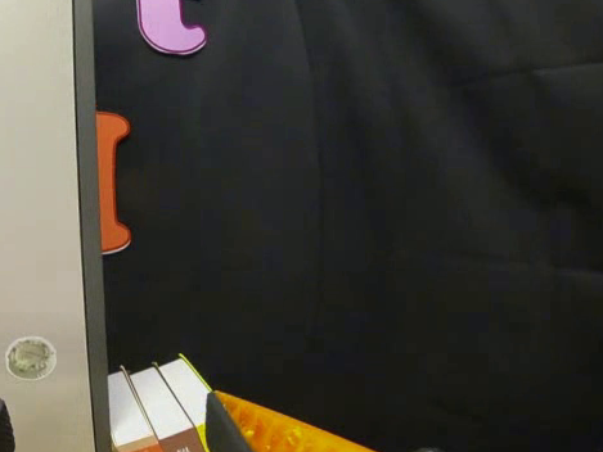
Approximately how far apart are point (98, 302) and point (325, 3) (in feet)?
3.76

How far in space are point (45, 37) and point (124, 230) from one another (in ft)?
2.05

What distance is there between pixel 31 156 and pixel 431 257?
0.88 meters

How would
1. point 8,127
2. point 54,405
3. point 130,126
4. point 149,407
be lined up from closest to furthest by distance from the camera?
point 8,127
point 54,405
point 149,407
point 130,126

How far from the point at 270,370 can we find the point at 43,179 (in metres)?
0.96

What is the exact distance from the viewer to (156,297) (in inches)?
34.75

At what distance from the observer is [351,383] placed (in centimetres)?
108.4

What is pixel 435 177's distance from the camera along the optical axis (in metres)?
0.94

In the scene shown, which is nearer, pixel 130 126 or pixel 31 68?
pixel 31 68

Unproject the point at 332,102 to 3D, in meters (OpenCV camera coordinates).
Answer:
(0.109, -0.375, 1.111)

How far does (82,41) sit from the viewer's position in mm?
281

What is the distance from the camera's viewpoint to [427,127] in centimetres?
94.0

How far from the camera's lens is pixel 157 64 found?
835 mm

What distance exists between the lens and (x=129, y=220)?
0.83m

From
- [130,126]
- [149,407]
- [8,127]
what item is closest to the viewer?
[8,127]

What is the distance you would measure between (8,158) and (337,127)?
0.95 metres

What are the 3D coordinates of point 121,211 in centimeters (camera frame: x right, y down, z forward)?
(-38.3, -3.6, 81.6)

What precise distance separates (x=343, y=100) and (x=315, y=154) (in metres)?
0.19

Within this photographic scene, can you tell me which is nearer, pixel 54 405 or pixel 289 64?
pixel 54 405

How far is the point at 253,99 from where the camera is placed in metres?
0.99

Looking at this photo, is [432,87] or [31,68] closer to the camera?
[31,68]

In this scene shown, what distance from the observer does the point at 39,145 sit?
264mm

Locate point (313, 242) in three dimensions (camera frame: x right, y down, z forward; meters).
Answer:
(0.033, 0.048, 1.117)
